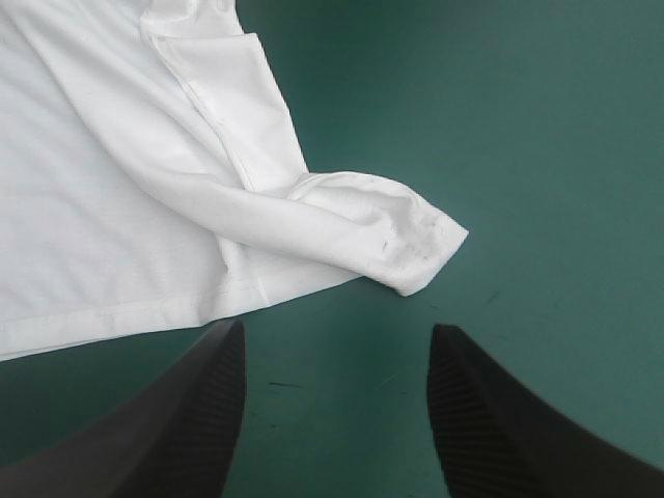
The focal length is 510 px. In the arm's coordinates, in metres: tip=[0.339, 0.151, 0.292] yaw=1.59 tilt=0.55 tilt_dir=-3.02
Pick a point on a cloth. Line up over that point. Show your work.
Cloth: pixel (164, 204)
Going straight down, the gripper lands at: (349, 334)
Offset right in the image ≈ -0.124 m
Offset up in the image ≈ 0.082 m
Image right, in the arm's axes = (cos(yaw), sin(yaw)) = (cos(1.59), sin(1.59)) = (-0.019, 1.000)
Image up, in the arm's axes = (-sin(yaw), cos(yaw)) = (-1.000, -0.019)
Move = offset right × image right + offset up × image up = -0.124 × (-0.019, 1.000) + 0.082 × (-1.000, -0.019) = (-0.080, -0.126) m
Goal = tip + move = (0.339, 0.151) + (-0.080, -0.126) = (0.259, 0.025) m
Length of the move = √((-0.080)² + (-0.126)²) = 0.149 m
Lined up to begin with (within 0.02 m)? 0.149 ≥ 0.02, so no
